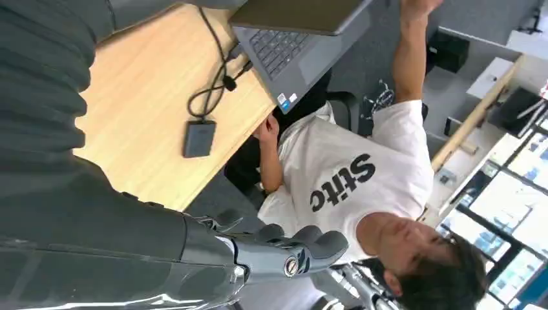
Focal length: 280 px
pixel column 285, row 196 depth ... 888 millimeters
depth of pixel column 212, row 35 ... 414 millimeters
pixel column 195, row 39 depth ... 398 millimeters
